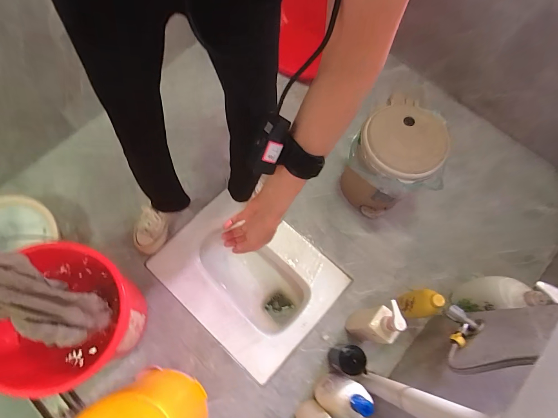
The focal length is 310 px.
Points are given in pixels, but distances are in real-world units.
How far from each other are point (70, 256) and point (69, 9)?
534mm

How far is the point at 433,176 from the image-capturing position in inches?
33.19

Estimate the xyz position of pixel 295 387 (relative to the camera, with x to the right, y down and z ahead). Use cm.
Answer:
(4.6, 51.6, 85.6)

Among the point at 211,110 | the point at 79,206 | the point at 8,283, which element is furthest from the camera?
the point at 211,110

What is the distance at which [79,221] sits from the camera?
100.9 centimetres

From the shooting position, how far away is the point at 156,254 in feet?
3.252

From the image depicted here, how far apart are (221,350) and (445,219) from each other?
91.4 centimetres

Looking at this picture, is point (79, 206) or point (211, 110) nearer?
point (79, 206)

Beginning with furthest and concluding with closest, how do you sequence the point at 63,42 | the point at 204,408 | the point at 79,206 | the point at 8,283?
1. the point at 79,206
2. the point at 63,42
3. the point at 204,408
4. the point at 8,283

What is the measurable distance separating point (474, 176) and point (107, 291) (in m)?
1.344

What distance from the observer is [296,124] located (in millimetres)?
383

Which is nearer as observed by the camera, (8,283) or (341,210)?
(8,283)

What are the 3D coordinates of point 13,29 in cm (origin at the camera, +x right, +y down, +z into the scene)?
(-71.0, -47.8, 81.9)

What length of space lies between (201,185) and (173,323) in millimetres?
485

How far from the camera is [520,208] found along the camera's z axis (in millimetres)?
1160

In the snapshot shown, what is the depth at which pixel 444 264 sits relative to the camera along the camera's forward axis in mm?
1095

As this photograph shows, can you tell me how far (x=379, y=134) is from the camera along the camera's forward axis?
2.902 ft

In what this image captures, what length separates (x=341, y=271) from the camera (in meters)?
1.009

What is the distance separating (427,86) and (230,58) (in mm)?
1070

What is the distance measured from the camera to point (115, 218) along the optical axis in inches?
40.57

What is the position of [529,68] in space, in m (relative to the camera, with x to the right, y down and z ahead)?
(0.832, -0.465, 1.118)

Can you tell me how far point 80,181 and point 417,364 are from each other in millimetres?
1230

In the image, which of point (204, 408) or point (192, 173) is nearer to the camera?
point (204, 408)
